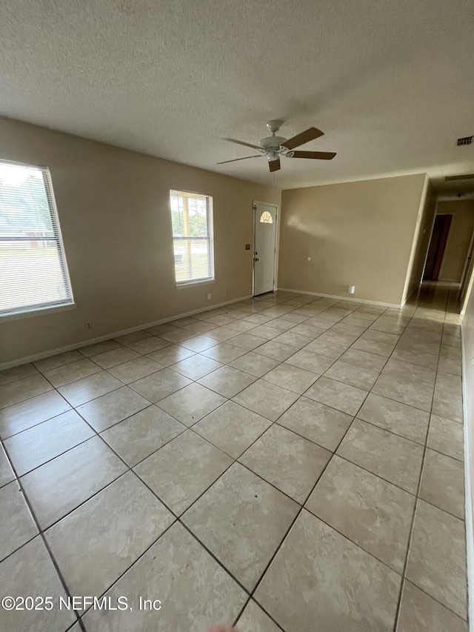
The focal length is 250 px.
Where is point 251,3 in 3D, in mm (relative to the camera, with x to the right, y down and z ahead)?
(71, -1539, 1242)

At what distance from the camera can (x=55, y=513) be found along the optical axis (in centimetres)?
133

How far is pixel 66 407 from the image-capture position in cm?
216

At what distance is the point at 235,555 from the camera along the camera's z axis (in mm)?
1153

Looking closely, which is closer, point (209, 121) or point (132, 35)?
point (132, 35)

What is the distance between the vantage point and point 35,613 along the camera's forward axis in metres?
0.98

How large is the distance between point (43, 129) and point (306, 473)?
3944 mm

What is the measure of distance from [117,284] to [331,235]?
4466mm

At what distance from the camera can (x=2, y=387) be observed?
2.46 meters

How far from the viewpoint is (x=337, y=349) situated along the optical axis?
321 cm

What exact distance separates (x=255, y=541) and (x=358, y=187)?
226 inches

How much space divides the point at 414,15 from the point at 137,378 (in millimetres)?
3201

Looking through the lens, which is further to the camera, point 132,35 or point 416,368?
point 416,368

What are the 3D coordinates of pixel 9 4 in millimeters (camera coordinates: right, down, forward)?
(-1120, -1530, 1241)

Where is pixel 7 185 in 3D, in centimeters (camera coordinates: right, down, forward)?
(-229, -130, 252)

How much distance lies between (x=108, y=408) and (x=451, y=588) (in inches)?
90.0

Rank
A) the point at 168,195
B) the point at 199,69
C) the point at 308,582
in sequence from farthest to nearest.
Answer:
the point at 168,195, the point at 199,69, the point at 308,582

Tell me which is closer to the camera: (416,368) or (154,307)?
(416,368)

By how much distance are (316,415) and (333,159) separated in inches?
138

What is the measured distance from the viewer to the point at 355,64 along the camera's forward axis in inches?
65.2

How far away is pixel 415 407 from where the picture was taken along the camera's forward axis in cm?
213

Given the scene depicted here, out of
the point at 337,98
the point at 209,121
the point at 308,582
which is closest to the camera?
the point at 308,582

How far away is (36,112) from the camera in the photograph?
231 cm
